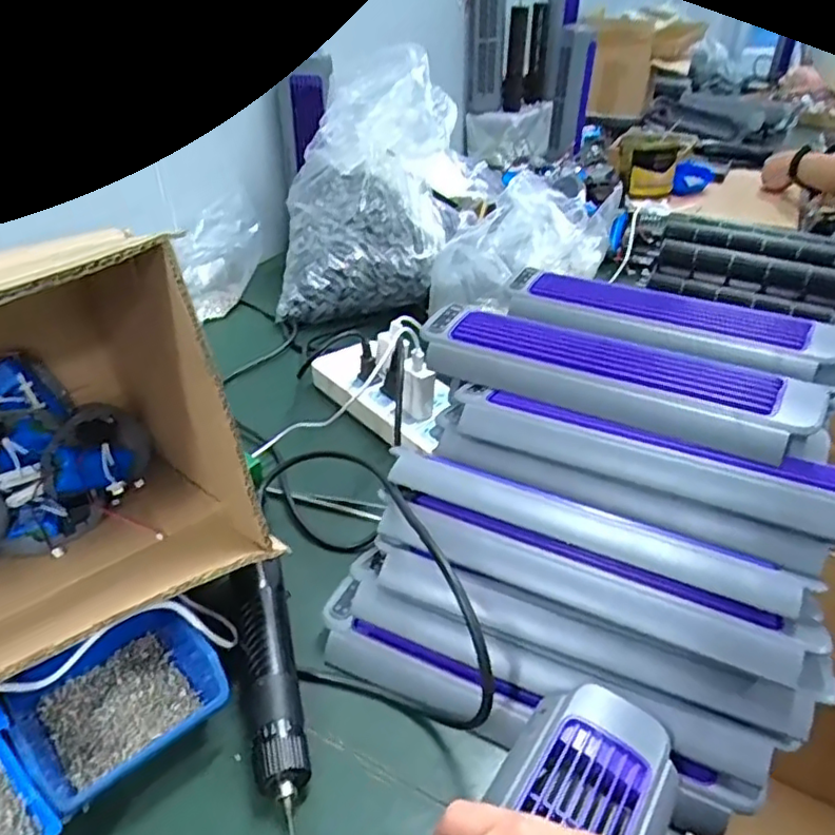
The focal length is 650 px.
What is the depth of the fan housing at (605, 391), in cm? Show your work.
Opposite edges: (420, 336), (825, 429)
Physical size ≈ 31.0 cm
Apparent size = √((825 - 420)² + (429 - 336)²) = 416 px
Depth = focal length × physical size / apparent size = 650 × 31.0 / 416 = 48.4 cm
